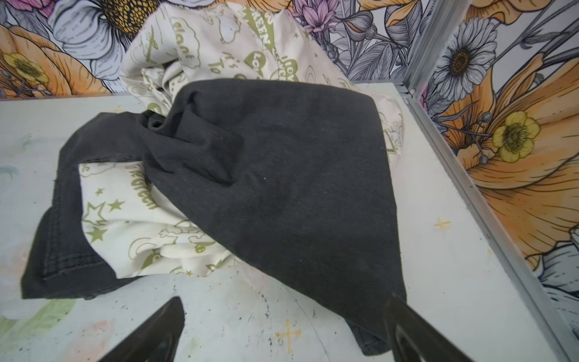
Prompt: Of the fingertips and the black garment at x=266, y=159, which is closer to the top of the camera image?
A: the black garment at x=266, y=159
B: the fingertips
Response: A

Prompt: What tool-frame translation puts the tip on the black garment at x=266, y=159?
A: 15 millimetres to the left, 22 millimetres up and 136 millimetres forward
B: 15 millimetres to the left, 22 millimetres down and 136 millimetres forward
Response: A

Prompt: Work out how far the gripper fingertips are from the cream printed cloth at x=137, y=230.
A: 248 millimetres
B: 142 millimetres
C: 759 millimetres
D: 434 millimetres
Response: B

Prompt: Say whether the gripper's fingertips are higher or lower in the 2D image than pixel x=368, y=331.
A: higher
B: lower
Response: A

